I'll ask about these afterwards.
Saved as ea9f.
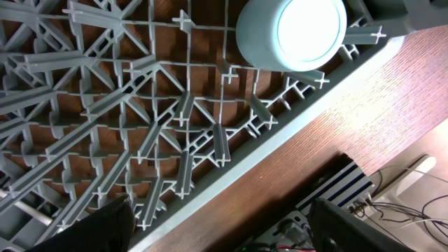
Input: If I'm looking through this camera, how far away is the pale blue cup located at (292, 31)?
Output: 0.15 m.
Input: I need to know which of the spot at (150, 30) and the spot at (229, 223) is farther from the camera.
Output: The spot at (229, 223).
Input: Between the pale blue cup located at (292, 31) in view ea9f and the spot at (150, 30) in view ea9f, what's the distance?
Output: 0.14 m.
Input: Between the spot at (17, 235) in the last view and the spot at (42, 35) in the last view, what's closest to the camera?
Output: The spot at (42, 35) in the last view.
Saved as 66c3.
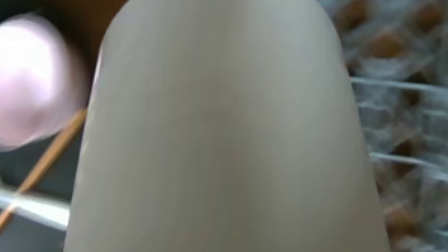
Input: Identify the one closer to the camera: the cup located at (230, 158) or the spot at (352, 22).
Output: The cup located at (230, 158).
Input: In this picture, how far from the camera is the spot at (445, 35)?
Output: 0.31 m.
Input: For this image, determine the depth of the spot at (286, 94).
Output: 0.08 m.
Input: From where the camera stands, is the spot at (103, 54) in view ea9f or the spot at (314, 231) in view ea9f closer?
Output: The spot at (314, 231) in view ea9f.
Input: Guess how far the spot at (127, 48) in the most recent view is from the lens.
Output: 0.09 m.
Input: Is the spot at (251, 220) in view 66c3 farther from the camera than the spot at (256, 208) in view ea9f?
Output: No.
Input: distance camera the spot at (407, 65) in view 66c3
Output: 0.31 m.
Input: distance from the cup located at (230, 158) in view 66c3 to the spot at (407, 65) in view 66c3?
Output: 0.29 m.
